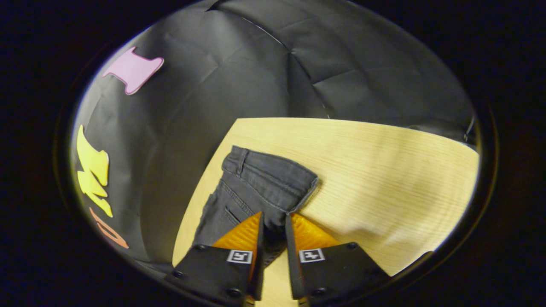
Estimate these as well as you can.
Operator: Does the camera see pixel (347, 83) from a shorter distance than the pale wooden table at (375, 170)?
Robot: no
